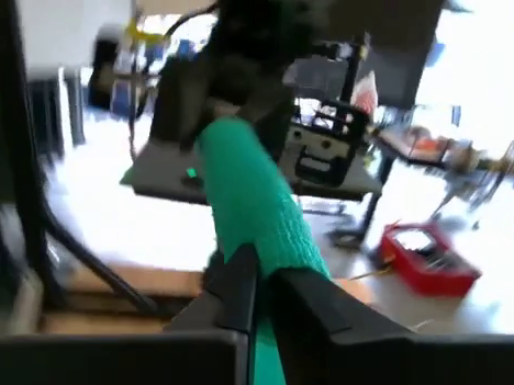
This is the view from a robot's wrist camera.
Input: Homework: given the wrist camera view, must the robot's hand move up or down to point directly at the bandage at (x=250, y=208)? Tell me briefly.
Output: Up, toward the bandage at (x=250, y=208).
